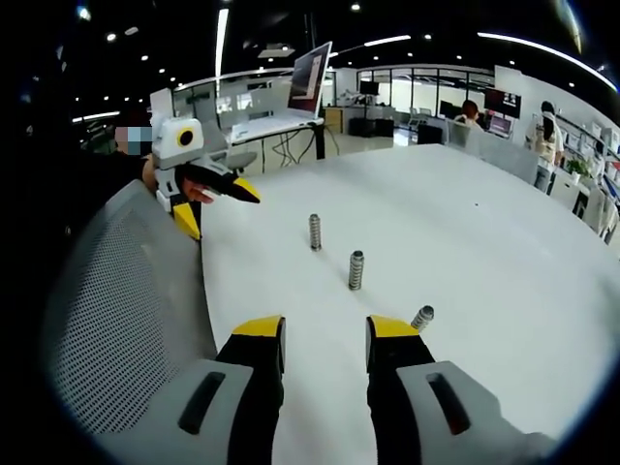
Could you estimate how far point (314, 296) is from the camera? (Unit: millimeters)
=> The depth is 243 mm.
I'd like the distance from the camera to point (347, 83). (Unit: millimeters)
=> That's 4924 mm.
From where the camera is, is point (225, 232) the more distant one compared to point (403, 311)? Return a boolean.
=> True
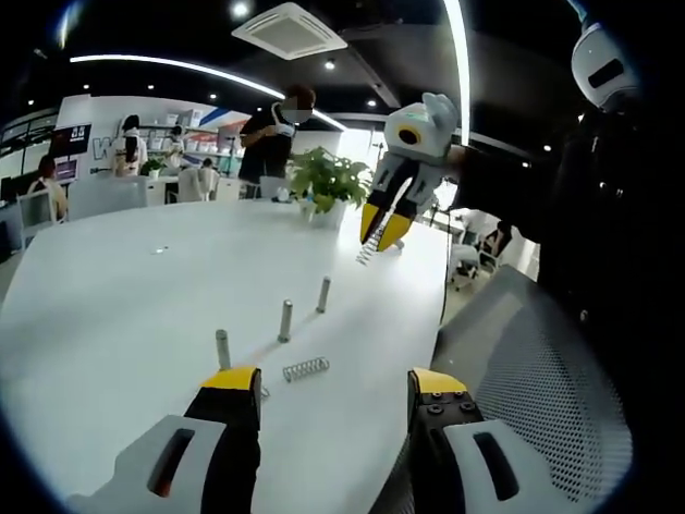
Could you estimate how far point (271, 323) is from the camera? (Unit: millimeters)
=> The depth is 304 mm.
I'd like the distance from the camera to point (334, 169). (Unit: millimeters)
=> That's 880 mm.
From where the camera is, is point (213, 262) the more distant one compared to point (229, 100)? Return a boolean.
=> False
